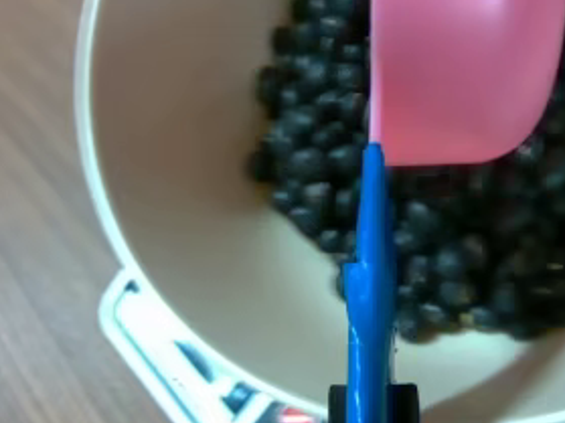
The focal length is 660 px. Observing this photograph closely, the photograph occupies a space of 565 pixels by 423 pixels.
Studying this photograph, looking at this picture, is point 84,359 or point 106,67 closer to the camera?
point 106,67

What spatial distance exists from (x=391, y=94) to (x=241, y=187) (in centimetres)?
8.5

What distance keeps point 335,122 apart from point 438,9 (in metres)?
0.077

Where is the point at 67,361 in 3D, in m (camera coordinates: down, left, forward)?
(0.062, 0.087, 0.283)

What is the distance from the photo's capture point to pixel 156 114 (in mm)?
176

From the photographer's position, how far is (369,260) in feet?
0.319

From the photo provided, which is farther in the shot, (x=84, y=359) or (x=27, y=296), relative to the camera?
(x=27, y=296)

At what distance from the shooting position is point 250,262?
0.568 feet

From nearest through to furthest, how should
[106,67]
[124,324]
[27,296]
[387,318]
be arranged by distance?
[387,318], [106,67], [124,324], [27,296]

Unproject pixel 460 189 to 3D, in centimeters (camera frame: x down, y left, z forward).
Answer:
(-0.6, -4.5, 16.1)

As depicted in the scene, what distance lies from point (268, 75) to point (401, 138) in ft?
0.296

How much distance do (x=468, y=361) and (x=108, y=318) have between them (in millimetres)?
151

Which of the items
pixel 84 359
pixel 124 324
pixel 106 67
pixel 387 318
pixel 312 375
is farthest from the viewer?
pixel 84 359

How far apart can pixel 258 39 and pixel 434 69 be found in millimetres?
102

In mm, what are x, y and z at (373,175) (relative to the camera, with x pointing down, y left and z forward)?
(-6, -16, 110)

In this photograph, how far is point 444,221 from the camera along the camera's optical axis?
163mm

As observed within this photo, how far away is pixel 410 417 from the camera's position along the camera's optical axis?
0.087 metres

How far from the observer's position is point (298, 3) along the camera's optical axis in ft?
0.661

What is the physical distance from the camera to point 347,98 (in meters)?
0.176

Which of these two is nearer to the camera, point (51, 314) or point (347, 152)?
point (347, 152)

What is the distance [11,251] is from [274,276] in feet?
0.586

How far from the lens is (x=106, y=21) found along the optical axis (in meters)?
0.167

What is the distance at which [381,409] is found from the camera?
0.274ft
